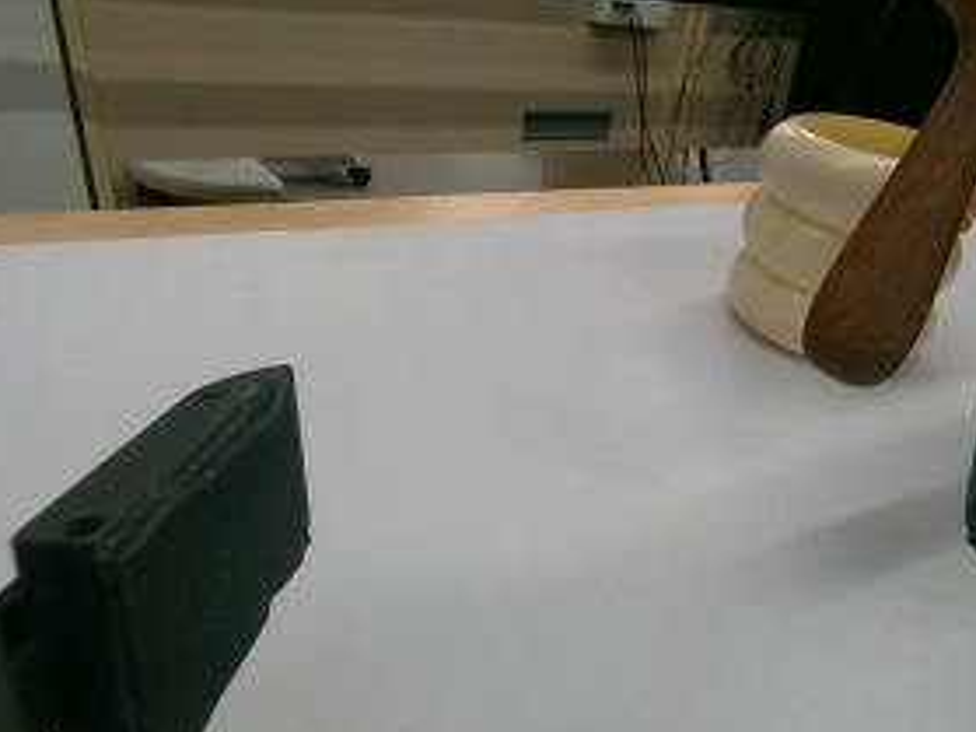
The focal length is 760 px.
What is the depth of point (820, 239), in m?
0.33
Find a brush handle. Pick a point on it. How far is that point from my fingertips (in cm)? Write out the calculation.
Where the fingertips would meet: pixel (618, 404), depth ≈ 11.4 cm
Brush handle: pixel (879, 288), depth ≈ 21.5 cm
Ahead = object depth − fingertip depth = 21.5 − 11.4 = 10.1 cm
Right of the fingertips ≈ 8.3 cm
Down from the fingertips ≈ -2.6 cm
Distance = √(ahead² + right² + down²) = √(10.1² + 8.3² + (-2.6)²) = 13.3 cm
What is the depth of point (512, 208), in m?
0.54
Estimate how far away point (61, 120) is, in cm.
119.4
